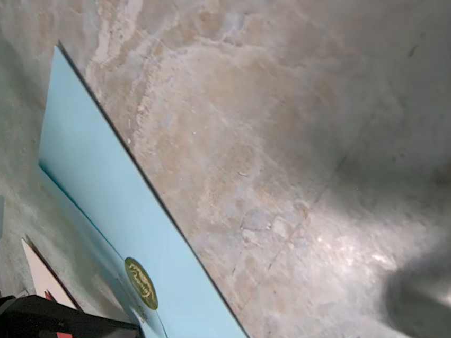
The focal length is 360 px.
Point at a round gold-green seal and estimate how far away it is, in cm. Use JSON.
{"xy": [135, 272], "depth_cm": 20.0}
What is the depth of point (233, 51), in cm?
10.5
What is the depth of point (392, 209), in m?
0.09
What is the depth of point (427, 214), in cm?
8.2
